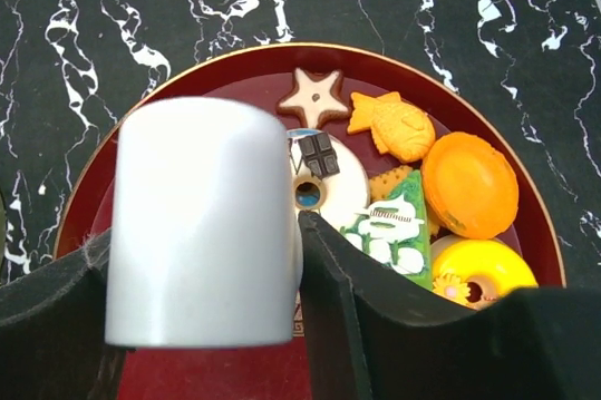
Imagine someone sliding the red plate at x=241, y=387 over to the white donut at x=342, y=192. Right or left, in the image?
right
With the yellow donut at x=484, y=262 as the goal, is the required motion of the white donut at x=342, y=192 to the left or to the right in the image?
right
Assess: does a 1 inch forward motion of the gripper take the fingertips past the yellow donut at x=484, y=262? Yes or no?
no
On the screen, to get to the white donut at x=342, y=192, which vertical direction does the red plate at x=241, y=387 need to take?
up
